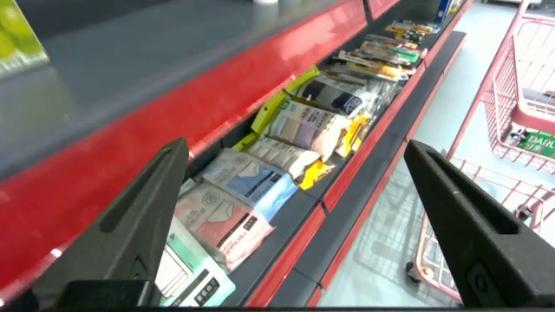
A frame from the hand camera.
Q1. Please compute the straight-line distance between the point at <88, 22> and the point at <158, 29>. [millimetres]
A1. It's about 85 mm.

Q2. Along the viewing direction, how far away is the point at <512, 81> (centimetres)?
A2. Looks like 66.3 cm.

